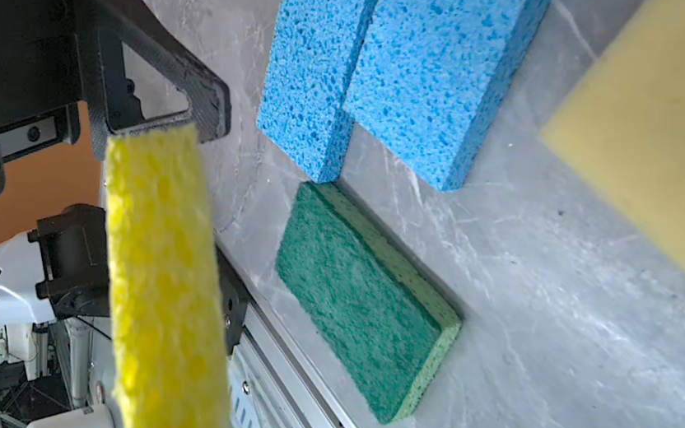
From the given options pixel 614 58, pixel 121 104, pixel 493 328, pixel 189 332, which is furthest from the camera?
pixel 493 328

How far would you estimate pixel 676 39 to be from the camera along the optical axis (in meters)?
0.20

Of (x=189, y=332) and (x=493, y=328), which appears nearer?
(x=189, y=332)

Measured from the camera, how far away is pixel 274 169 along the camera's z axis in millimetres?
411

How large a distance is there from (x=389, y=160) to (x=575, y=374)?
0.396 ft

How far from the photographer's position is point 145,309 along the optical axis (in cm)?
7.9

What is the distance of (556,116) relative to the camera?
0.755ft

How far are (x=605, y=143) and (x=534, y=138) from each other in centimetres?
4.4

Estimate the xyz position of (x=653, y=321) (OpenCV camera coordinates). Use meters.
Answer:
(0.102, 0.033, 0.242)

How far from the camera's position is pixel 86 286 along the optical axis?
0.42 metres

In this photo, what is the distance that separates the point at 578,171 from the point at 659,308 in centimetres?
5.2

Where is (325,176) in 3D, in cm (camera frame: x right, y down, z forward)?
(-1.3, -2.2, 34.9)

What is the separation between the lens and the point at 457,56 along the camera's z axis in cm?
26.4

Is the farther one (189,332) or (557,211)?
(557,211)

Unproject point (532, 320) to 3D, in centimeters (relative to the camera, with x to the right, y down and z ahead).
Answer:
(7.4, 4.0, 27.7)

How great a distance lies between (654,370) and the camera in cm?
24.5

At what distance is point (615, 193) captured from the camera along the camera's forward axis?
0.22m

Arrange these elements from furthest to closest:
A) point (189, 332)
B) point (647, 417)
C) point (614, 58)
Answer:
point (647, 417) → point (614, 58) → point (189, 332)

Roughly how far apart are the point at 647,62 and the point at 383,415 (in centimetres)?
20.2

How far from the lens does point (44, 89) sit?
0.18 meters

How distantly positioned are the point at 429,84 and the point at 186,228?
0.690ft

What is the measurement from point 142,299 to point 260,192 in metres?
0.35

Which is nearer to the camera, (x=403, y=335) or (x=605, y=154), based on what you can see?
(x=605, y=154)
